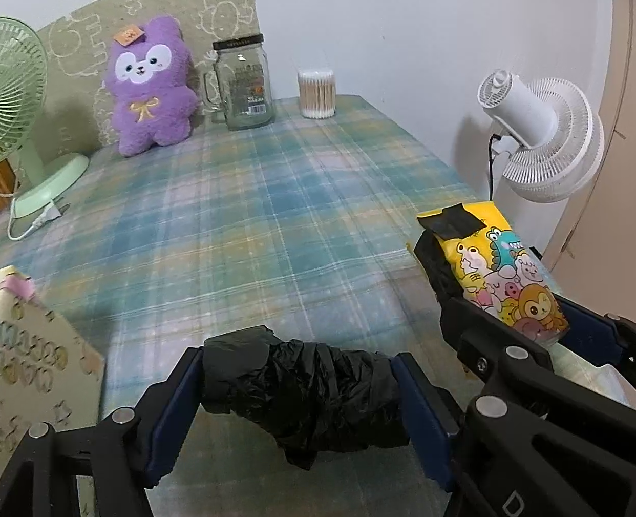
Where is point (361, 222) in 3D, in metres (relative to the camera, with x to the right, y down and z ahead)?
(0.037, -0.030, 0.263)

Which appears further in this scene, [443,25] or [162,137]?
[443,25]

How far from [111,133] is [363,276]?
536 mm

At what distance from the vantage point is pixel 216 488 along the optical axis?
0.122 meters

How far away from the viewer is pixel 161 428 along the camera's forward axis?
65mm

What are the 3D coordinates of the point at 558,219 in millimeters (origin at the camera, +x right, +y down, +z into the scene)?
(974, -166, 990)

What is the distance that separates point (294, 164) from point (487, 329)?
0.288 metres

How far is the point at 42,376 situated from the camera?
3.98 inches

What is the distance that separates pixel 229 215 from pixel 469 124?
655 mm

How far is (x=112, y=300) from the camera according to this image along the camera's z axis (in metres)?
0.210

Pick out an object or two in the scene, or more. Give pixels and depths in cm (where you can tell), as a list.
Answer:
- purple plush toy (150, 87): 35.7 cm
- plaid table (273, 200): 29.0 cm
- crumpled black plastic bag (303, 395): 11.0 cm
- glass jar (245, 85)
- cotton swab tub (317, 92): 41.9 cm

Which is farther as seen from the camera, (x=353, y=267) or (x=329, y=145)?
(x=329, y=145)

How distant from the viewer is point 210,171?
342 millimetres

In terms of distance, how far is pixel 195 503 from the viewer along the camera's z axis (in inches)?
4.51

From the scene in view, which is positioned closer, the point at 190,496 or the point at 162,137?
the point at 190,496

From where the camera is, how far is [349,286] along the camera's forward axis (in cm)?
21.4

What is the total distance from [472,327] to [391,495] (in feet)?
0.311

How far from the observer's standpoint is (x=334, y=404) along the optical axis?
0.358 feet
